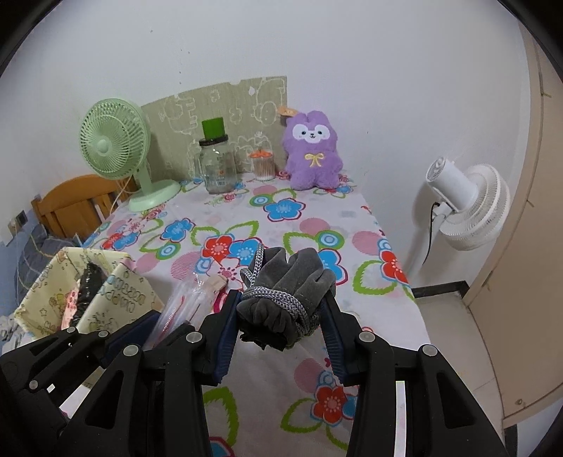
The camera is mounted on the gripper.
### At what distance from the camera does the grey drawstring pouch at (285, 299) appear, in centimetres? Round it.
Around 10 cm.

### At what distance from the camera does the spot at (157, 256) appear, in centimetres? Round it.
Around 34 cm.

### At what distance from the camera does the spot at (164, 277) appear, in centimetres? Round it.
Around 30 cm.

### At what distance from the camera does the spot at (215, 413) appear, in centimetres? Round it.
Around 15 cm.

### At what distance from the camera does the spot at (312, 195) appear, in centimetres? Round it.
Around 47 cm.

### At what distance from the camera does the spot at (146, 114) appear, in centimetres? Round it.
Around 50 cm.

